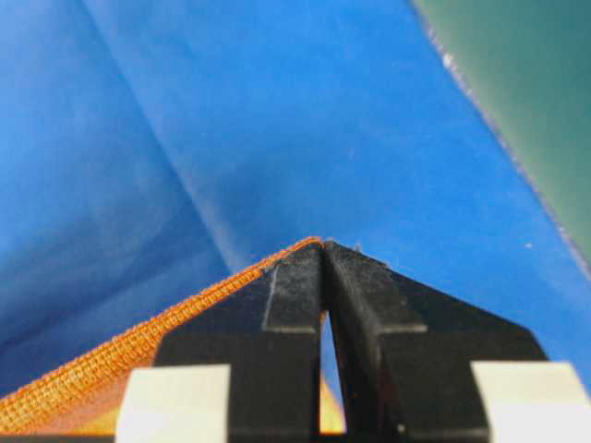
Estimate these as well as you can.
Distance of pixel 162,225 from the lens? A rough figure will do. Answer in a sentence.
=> Seen from the camera, pixel 162,225 lies at a depth of 29 centimetres.
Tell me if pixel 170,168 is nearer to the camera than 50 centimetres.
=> yes
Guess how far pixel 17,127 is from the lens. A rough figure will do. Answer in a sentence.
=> The estimated depth of pixel 17,127 from the camera is 30 centimetres.
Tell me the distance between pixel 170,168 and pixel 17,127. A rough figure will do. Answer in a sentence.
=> Measured in 3D, the distance from pixel 170,168 to pixel 17,127 is 8 centimetres.
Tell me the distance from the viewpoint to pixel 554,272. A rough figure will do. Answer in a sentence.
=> The depth at pixel 554,272 is 30 centimetres.
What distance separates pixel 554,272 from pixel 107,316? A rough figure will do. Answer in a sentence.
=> The direct distance between pixel 554,272 and pixel 107,316 works out to 22 centimetres.
